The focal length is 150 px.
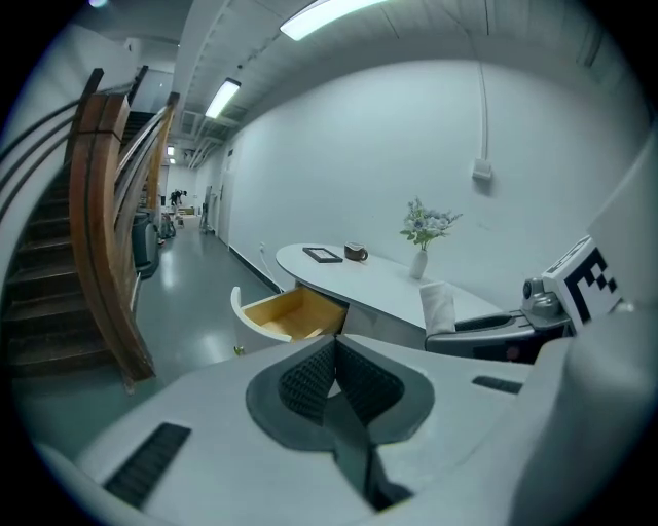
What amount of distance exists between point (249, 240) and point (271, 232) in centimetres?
59.8

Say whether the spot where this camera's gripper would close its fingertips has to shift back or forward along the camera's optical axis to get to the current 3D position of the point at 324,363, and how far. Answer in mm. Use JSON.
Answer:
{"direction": "back", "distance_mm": 24}

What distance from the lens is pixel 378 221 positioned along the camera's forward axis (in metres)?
0.88

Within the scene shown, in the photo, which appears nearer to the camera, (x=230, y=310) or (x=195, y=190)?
(x=230, y=310)

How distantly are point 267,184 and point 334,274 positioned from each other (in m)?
1.56

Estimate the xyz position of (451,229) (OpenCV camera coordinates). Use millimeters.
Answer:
(589, -154, 648)

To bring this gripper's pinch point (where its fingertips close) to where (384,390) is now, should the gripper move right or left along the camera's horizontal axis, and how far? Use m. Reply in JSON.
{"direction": "right", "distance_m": 0.018}

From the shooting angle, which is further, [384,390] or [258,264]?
[258,264]

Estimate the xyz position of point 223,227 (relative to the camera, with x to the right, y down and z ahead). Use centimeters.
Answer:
(-211.5, -65.1, 263.9)

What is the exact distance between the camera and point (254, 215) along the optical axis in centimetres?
177.0

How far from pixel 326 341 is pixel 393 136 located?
3.591ft

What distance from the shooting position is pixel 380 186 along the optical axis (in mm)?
839

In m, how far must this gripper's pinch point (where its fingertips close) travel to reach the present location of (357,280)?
0.38

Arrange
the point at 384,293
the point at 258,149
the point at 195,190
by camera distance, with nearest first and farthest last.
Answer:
the point at 384,293
the point at 258,149
the point at 195,190

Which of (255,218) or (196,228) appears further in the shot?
(196,228)

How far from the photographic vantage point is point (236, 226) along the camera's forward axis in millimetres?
2170

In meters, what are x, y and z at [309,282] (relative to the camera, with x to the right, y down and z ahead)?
(-0.059, 0.057, 0.411)

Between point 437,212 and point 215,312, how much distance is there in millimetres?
1631

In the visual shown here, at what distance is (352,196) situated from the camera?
960 mm

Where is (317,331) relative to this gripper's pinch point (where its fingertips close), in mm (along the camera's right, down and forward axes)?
(-50, 147, 307)

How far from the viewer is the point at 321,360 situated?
0.275 feet

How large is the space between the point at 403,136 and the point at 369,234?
24.89 inches

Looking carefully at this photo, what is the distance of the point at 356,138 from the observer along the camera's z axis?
884mm

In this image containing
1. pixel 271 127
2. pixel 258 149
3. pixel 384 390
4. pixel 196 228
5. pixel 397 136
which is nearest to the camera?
pixel 384 390

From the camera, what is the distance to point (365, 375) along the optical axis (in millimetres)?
74

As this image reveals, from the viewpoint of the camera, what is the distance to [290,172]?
1.30 meters

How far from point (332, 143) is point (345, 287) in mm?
1114
